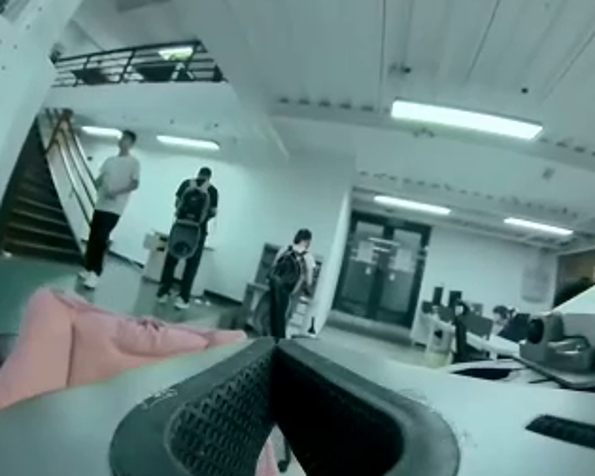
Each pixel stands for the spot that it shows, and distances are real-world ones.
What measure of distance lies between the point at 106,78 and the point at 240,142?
2889mm

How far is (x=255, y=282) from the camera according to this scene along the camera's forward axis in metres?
4.08

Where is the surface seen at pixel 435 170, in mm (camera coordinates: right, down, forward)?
(2029, -941, 3946)

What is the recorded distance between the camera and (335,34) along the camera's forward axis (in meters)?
1.93

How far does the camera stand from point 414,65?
204.4cm

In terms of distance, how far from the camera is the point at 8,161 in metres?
2.00

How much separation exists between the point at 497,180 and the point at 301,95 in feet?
9.98

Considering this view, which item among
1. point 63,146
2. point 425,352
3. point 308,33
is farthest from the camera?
point 425,352

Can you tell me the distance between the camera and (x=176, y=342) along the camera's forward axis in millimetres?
752

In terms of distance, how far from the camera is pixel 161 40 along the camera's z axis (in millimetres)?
3889

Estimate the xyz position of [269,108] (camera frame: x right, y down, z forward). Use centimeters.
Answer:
(-31.1, -149.2, 307.4)

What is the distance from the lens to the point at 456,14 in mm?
1451

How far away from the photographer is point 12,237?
2.33m

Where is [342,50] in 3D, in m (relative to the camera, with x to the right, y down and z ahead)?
(0.406, -1.546, 2.074)

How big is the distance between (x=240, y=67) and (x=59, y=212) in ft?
10.74

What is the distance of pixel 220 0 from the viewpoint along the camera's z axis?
1.69 metres

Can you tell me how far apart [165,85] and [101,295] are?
298.5 centimetres

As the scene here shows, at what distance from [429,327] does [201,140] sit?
210.96 inches

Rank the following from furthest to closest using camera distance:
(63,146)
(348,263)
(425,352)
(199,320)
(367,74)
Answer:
(348,263), (425,352), (63,146), (199,320), (367,74)

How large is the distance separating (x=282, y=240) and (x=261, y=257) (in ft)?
1.27

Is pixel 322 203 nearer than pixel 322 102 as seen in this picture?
No

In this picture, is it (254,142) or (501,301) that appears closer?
(254,142)
